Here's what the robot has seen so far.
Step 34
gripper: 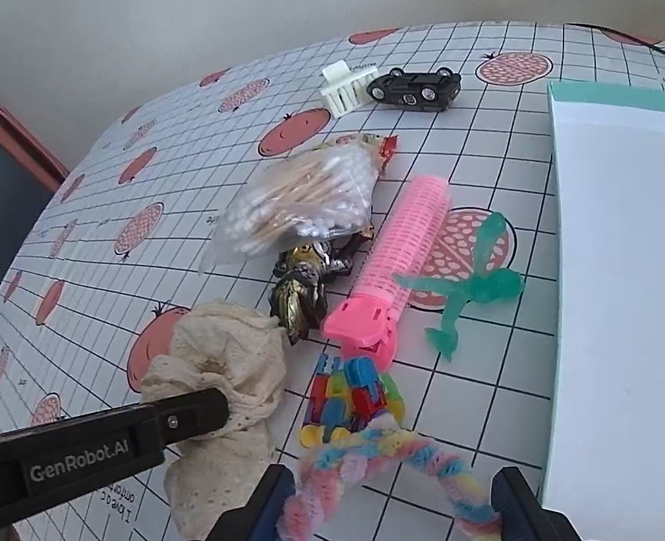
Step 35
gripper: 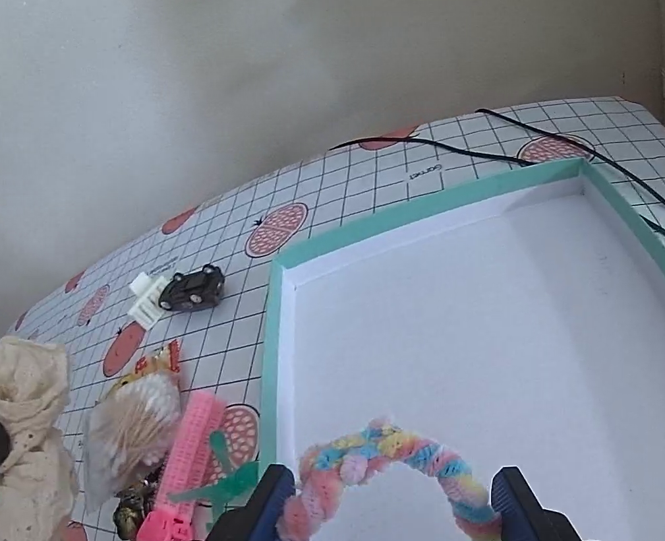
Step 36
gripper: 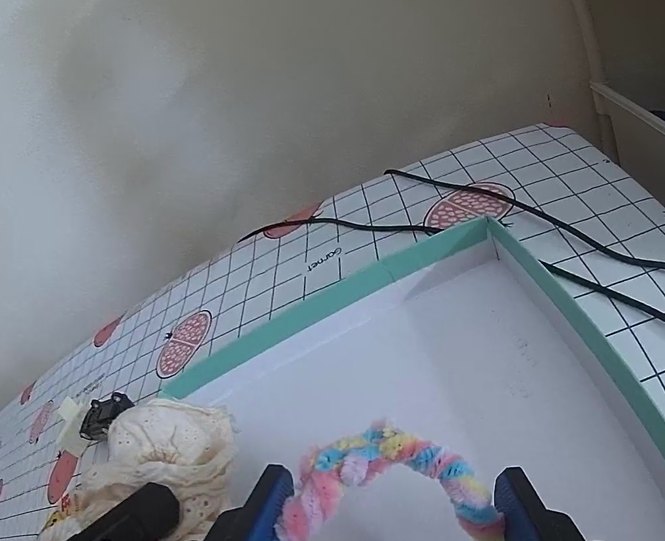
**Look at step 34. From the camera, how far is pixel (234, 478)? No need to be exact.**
6 inches

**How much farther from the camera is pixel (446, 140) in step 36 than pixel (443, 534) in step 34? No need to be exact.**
12 inches

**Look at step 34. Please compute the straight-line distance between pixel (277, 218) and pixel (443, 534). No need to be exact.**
6 inches

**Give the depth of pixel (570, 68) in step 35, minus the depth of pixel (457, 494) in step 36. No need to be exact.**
12 inches

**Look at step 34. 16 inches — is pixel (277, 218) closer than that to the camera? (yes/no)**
yes

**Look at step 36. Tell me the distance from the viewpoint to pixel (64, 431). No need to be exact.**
12 inches

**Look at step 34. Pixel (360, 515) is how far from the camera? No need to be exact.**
6 inches

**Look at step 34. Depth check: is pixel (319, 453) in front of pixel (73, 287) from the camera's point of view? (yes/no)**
yes

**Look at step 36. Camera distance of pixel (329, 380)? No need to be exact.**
9 inches

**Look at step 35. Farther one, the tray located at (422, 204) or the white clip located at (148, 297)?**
the white clip

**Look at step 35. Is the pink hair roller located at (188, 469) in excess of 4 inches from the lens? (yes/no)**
yes

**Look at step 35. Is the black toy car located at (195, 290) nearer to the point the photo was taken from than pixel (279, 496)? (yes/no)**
no

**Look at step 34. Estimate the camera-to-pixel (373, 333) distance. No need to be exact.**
6 inches

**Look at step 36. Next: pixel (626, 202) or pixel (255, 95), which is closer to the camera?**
pixel (626, 202)

